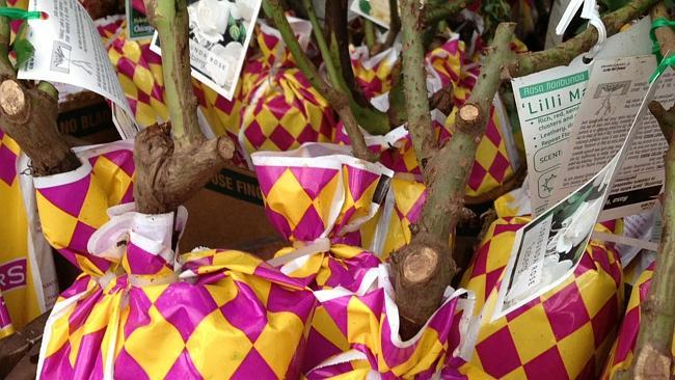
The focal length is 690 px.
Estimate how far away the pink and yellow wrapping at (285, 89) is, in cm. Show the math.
Endpoints: (291, 18), (291, 149)
True size ≈ 20.8 cm
Size in pixels = 149 − 18 = 131 px
Depth = focal length × true size ÷ size in pixels = 690 × 20.8 ÷ 131 = 109.6 cm
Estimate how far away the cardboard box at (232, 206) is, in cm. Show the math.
Endpoints: (180, 242), (285, 242)
True size ≈ 15.3 cm
Size in pixels = 285 − 180 = 105 px
Depth = focal length × true size ÷ size in pixels = 690 × 15.3 ÷ 105 = 100.5 cm
